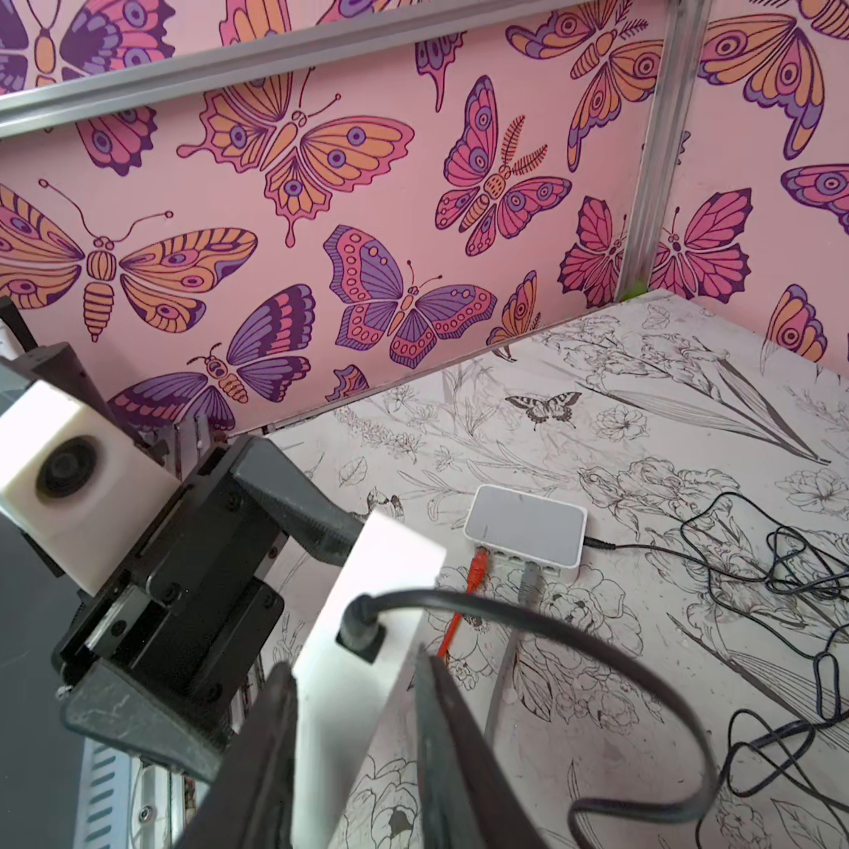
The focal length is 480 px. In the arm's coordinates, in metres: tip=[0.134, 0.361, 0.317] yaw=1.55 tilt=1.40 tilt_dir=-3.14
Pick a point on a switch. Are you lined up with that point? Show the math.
Switch: at (349, 699)
Spot straight below the gripper: (362, 729)
Gap right in the image: about -0.003 m
Gap up in the image: about 0.006 m
Image right, in the arm's axes = (cos(yaw), sin(yaw)) = (cos(1.55), sin(1.55)) = (0.021, 1.000)
Image up, in the arm's axes = (-sin(yaw), cos(yaw)) = (-1.000, 0.021)
Move = gap right * image right + gap up * image up = -0.003 * (0.021, 1.000) + 0.006 * (-1.000, 0.021) = (-0.006, -0.003) m
Target = tip + move = (0.134, 0.361) + (-0.006, -0.003) = (0.128, 0.358) m
Length of the move = sqrt((-0.006)^2 + (-0.003)^2) = 0.007 m
Lined up (within 0.02 m)? 0.007 < 0.02, so yes
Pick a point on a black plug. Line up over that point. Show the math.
Black plug: at (360, 625)
Spot straight below the gripper: (362, 729)
Gap right in the image: about 0.002 m
Gap up in the image: about 0.016 m
Image right, in the arm's axes = (cos(yaw), sin(yaw)) = (cos(1.55), sin(1.55)) = (0.021, 1.000)
Image up, in the arm's axes = (-sin(yaw), cos(yaw)) = (-1.000, 0.021)
Move = gap right * image right + gap up * image up = 0.002 * (0.021, 1.000) + 0.016 * (-1.000, 0.021) = (-0.016, 0.002) m
Target = tip + move = (0.134, 0.361) + (-0.016, 0.002) = (0.118, 0.363) m
Length of the move = sqrt((-0.016)^2 + 0.002^2) = 0.016 m
Lined up before the move (within 0.02 m)? 0.016 < 0.02, so yes
